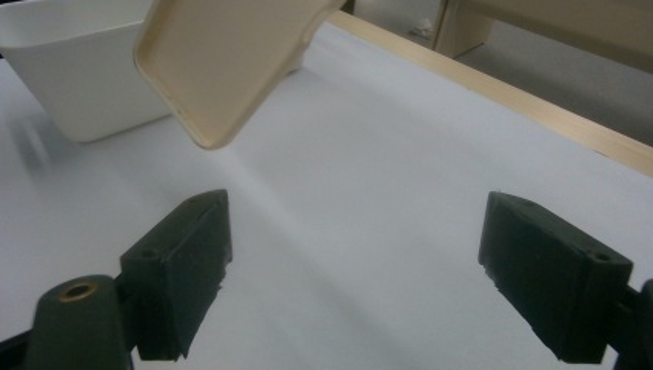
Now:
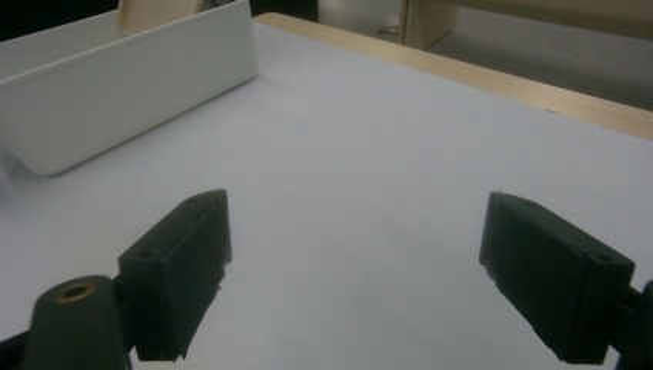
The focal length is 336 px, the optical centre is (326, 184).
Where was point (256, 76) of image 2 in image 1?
[299, 68]
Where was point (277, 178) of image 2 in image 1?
[316, 182]
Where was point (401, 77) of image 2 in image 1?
[448, 93]
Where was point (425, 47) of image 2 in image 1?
[455, 55]
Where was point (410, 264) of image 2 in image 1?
[449, 298]
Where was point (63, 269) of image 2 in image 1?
[90, 246]
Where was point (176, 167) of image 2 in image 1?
[211, 153]
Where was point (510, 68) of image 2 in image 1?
[537, 90]
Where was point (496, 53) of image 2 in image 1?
[525, 72]
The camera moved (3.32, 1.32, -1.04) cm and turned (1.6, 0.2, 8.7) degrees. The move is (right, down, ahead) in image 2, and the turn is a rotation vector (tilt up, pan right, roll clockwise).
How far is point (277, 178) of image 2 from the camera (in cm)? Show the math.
Match in image 1: (316, 182)
Lens distortion: small
Corrected for the turn = (316, 182) rotated by (-1.6, -0.2, -8.7) degrees = (315, 193)
Shift in x = 315 − 277 = 38 px
Pixels from centre = 315 − 326 = -11 px
Depth = (focal length × move right − pixels from centre × move ahead) / shift = (336 × 3.32 − (-11) × (-1.04)) / 38 = (1115.52 − 11.44) / 38 = 1104.08 / 38 = 29.1 cm
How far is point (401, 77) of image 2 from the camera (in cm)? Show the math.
Match in image 1: (448, 93)
Lens distortion: small
Corrected for the turn = (448, 93) rotated by (-1.6, -0.2, -8.7) degrees = (431, 86)
Shift in x = 431 − 401 = 30 px
Pixels from centre = 431 − 326 = 105 px
Depth = (focal length × move right − pixels from centre × move ahead) / shift = (336 × 3.32 − 105 × (-1.04)) / 30 = (1115.52 − (-109.2)) / 30 = 1224.72 / 30 = 40.8 cm
